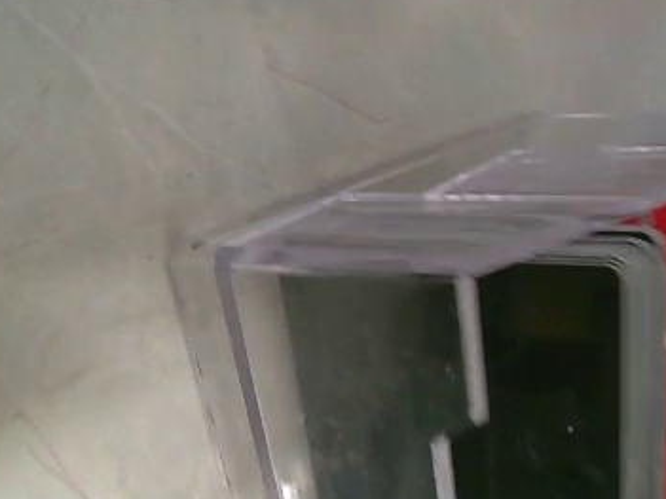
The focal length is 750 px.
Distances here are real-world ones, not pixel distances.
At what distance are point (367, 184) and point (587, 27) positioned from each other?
0.255 ft

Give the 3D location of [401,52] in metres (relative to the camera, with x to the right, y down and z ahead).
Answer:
(0.013, -0.037, 0.145)

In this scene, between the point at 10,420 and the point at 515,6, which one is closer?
the point at 10,420

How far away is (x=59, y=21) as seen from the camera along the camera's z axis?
0.340ft

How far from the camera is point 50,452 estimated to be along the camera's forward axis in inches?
4.35

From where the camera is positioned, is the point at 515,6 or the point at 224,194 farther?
the point at 515,6

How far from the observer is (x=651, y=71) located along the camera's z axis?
203 millimetres

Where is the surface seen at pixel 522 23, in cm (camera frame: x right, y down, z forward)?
(4.1, -4.9, 16.6)

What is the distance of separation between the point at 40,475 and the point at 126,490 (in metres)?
0.015

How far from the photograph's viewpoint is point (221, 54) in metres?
0.120

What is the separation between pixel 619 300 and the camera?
99 mm

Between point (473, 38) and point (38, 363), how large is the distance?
0.106m

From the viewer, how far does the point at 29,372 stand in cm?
10.7

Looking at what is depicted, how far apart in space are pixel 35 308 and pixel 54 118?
2.7cm

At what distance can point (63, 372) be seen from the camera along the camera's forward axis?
4.34 inches

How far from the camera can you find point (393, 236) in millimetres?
113

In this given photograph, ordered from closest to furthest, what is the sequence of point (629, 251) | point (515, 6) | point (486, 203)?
point (629, 251)
point (486, 203)
point (515, 6)

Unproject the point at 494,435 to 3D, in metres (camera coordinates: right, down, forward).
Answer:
(0.024, 0.028, 0.111)

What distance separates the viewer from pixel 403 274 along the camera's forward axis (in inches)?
3.98

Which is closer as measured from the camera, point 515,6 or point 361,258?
point 361,258

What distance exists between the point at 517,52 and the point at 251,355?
89 mm

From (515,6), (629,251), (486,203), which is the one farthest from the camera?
(515,6)
